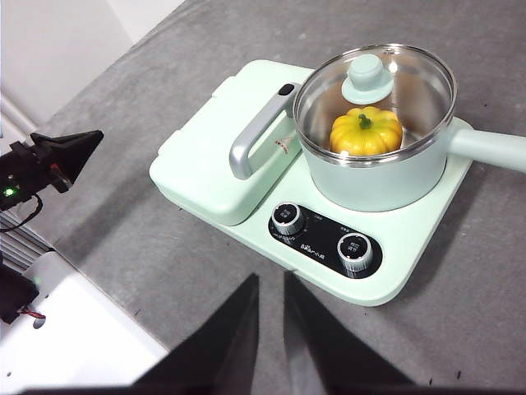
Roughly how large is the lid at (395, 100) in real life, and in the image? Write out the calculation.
True size ≈ 15.4 cm
Edges: (297, 122), (456, 87)
Apparent size = √((456 − 297)² + (122 − 87)²) = 163 px
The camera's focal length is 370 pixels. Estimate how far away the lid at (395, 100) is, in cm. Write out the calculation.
Distance = focal length × true size ÷ apparent size = 370 × 15.4 ÷ 163 = 35.0 cm
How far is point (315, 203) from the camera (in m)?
0.429
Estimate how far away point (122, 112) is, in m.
0.755
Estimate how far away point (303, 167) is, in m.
0.463
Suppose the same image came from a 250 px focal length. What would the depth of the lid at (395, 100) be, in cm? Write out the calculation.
Distance = focal length × true size ÷ apparent size = 250 × 15.4 ÷ 163 = 23.6 cm
